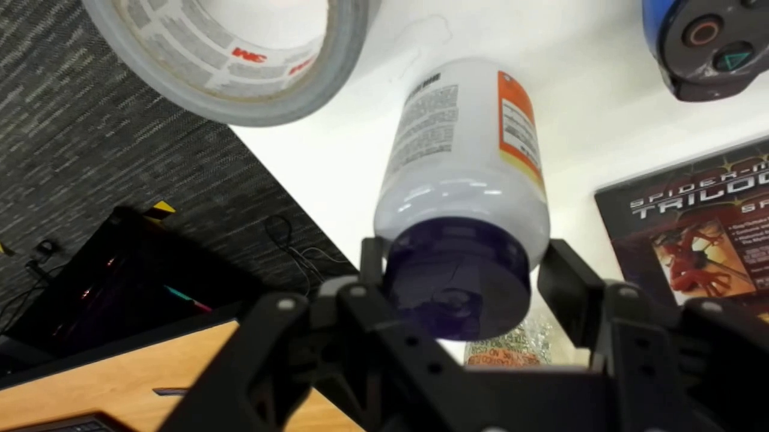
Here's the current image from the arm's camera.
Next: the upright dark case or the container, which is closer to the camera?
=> The container.
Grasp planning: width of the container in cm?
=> 5.8 centimetres.
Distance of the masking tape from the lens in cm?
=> 18.3 centimetres.
